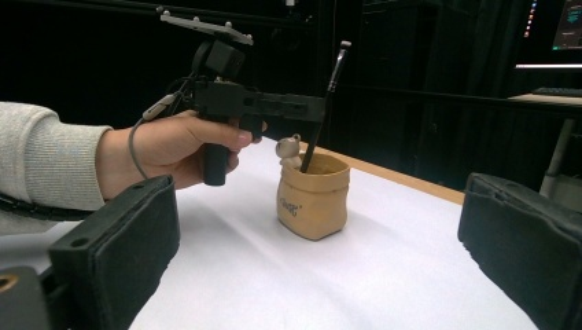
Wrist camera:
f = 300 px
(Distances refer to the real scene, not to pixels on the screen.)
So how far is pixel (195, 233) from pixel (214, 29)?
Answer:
Close to 21.5 centimetres.
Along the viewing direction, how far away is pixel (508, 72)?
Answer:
153.5 centimetres.
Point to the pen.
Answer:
(317, 129)
